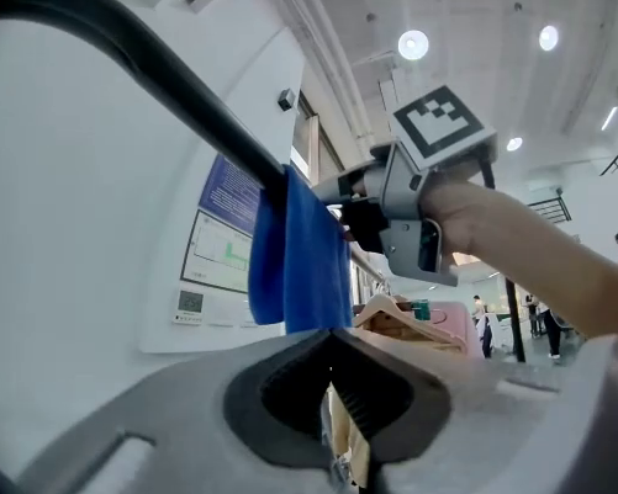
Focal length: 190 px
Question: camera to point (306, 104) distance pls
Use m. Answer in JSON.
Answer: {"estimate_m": 2.696}

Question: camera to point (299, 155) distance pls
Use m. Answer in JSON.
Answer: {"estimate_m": 2.241}

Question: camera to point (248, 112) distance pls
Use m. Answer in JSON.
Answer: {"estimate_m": 0.774}

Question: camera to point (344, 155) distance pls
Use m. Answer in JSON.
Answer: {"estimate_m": 3.757}

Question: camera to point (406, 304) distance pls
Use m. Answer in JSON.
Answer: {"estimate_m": 0.508}

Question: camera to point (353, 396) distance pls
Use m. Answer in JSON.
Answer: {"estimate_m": 0.084}

